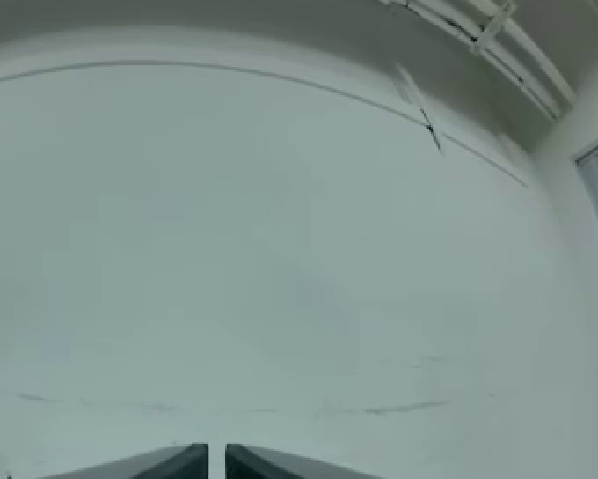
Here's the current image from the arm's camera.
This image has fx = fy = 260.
Is pixel <58, 176> located more distant from the camera compared to pixel <152, 347>? -> yes
Tell me how far into the scene pixel <255, 476> sits, measured from the camera. Measure in inches. Digits only. -> 2.5
Pixel <101, 316> is how far from the camera, in inches? Digits only. -> 15.9
Report the depth value at pixel <58, 307>. Measure in inches. Digits only. -> 14.7
the depth at pixel <150, 423>, in inches? Digits only. -> 13.6
So how far away from us is pixel <268, 203> in this picture, in inches? Digits only. -> 26.7
